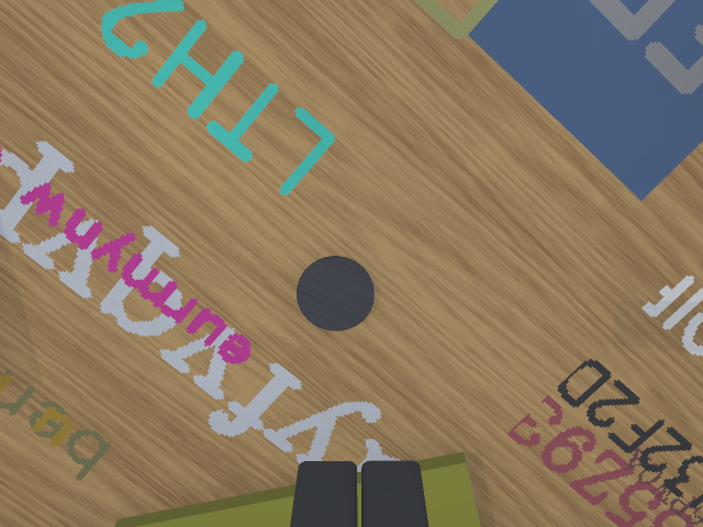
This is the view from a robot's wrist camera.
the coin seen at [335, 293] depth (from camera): 19.2 cm
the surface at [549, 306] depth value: 19.3 cm
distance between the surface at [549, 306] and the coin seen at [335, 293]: 5.8 cm
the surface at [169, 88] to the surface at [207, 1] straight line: 2.3 cm
